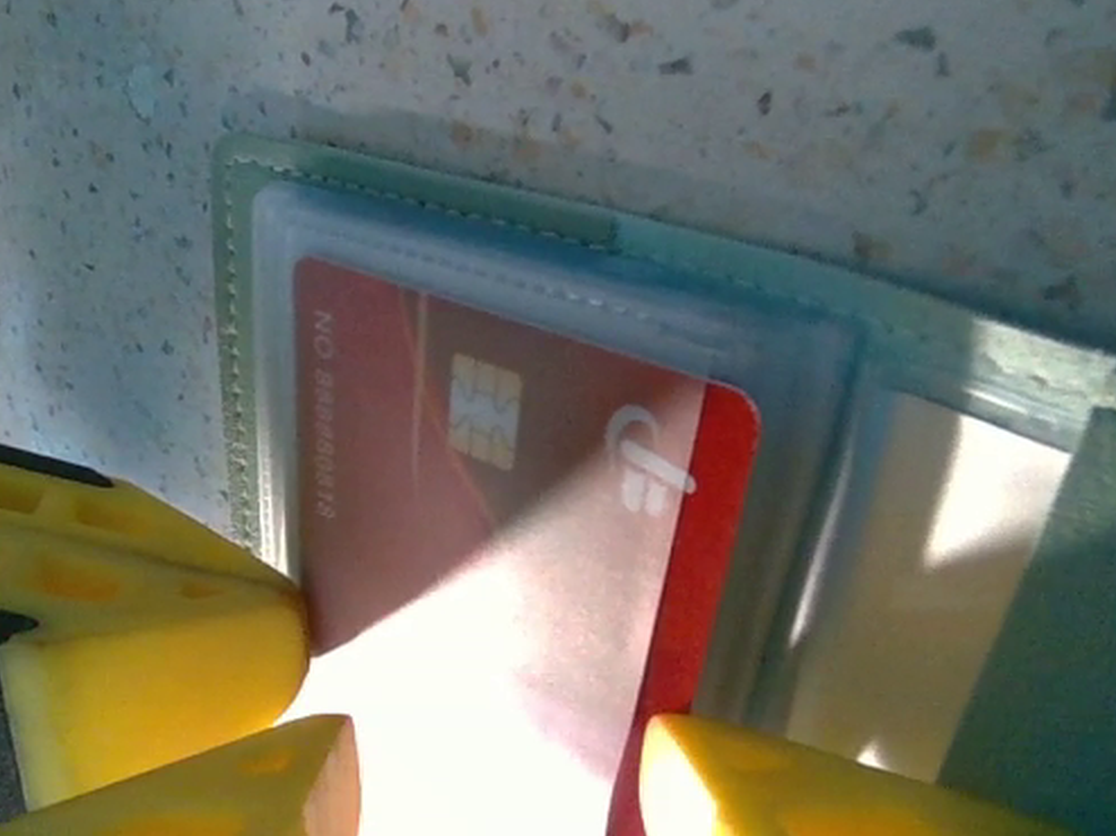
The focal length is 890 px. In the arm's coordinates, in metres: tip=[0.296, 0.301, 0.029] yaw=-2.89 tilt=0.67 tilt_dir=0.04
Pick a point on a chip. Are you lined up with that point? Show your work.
Chip: pixel (486, 410)
Going straight down, the gripper lands at: (555, 714)
Error right in the picture ~ -0.008 m
Error up in the picture ~ 0.035 m
Picture right, in the arm's axes = (cos(yaw), sin(yaw)) = (cos(-2.89), sin(-2.89)) = (-0.969, -0.249)
Picture up, in the arm's axes = (-sin(yaw), cos(yaw)) = (0.249, -0.969)
Move = error right * picture right + error up * picture up = -0.008 * (-0.969, -0.249) + 0.035 * (0.249, -0.969) = (0.016, -0.032) m
Goal = tip + move = (0.296, 0.301) + (0.016, -0.032) = (0.312, 0.269) m
Length of the move = sqrt(0.016**2 + (-0.032)**2) = 0.036 m
Lined up (within 0.02 m)? 0.036 >= 0.02, so no
